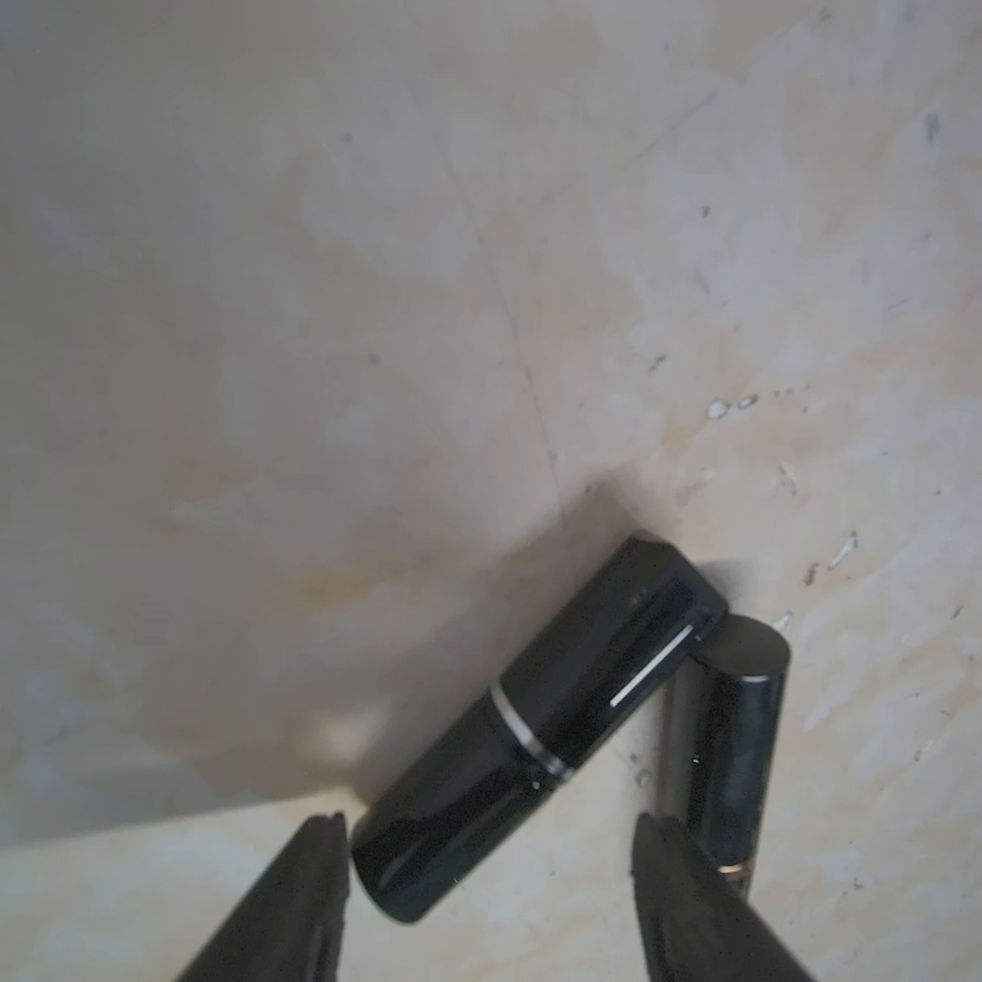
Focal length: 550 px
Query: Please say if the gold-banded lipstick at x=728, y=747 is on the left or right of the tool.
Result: right
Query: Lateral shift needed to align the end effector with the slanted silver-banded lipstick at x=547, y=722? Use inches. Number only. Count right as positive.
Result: +0.5
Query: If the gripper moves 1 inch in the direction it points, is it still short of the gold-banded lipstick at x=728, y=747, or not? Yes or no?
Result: no
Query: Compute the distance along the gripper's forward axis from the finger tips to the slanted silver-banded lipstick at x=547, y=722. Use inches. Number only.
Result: 0.2
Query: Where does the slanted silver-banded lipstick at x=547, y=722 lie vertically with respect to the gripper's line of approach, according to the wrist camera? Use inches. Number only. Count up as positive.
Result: +0.7
